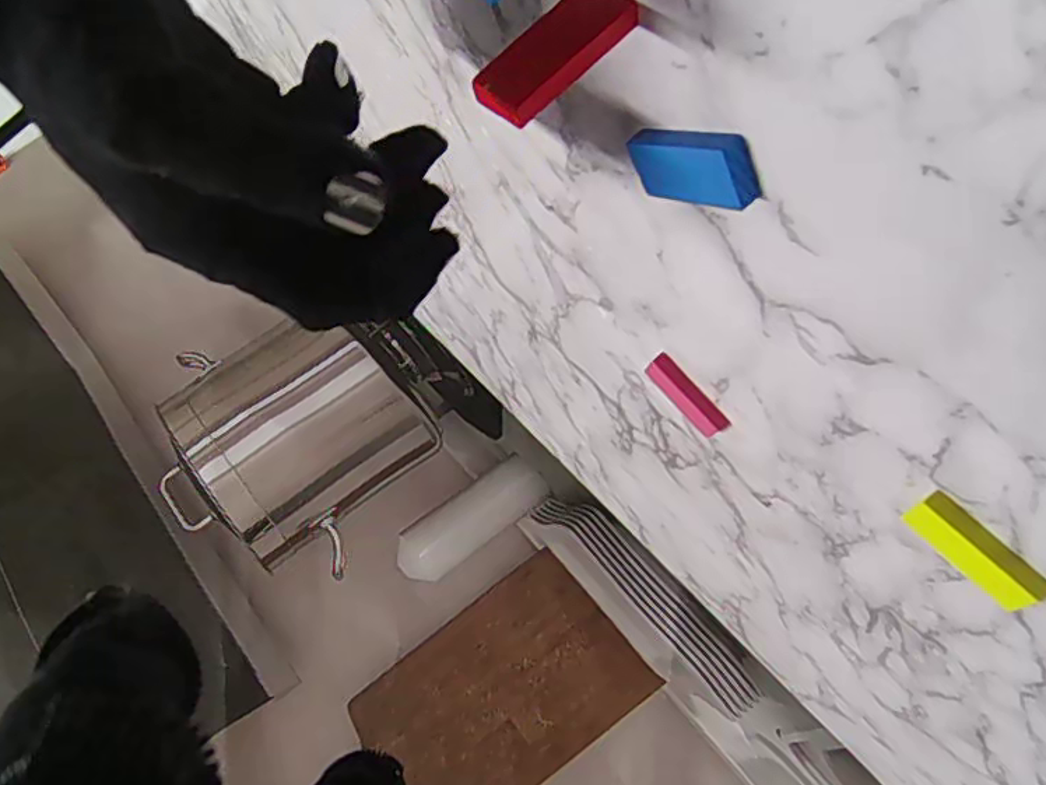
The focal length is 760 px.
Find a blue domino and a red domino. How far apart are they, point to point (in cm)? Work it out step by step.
Blue domino: at (694, 167), depth ≈ 21.9 cm
Red domino: at (589, 20), depth ≈ 20.3 cm
Difference across the image ≈ 4.7 cm
Depth difference = 21.9 - 20.3 = 1.6 cm
Straight-line distance = sqrt(difference across the image^2 + depth difference^2) = sqrt(4.7^2 + 1.6^2) = 5.0 cm
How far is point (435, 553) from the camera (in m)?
0.742
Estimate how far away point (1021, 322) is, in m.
0.171
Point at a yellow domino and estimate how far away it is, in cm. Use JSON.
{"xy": [973, 552], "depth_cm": 23.9}
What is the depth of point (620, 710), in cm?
65.8
